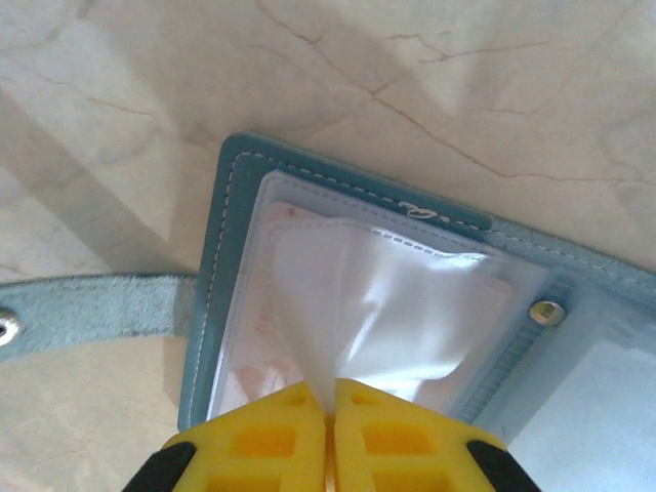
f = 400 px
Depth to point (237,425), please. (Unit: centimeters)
6.9
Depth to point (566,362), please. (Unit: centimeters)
9.0
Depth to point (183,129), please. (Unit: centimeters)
8.8
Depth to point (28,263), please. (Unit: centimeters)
11.6
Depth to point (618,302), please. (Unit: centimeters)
8.4
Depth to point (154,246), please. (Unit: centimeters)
10.5
